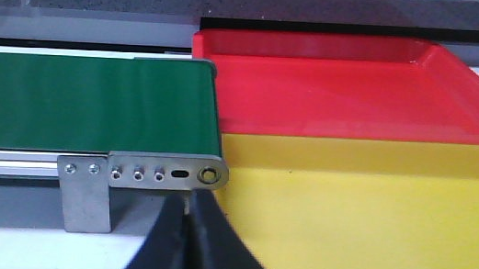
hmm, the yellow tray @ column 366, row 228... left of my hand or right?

right

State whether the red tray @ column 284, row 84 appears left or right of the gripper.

right

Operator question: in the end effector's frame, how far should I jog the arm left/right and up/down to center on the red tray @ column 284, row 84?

right by 11.2 centimeters and down by 9.9 centimeters

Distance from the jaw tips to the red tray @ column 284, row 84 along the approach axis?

42.2 centimeters

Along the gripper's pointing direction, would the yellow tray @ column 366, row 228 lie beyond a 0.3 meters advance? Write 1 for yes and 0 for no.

0

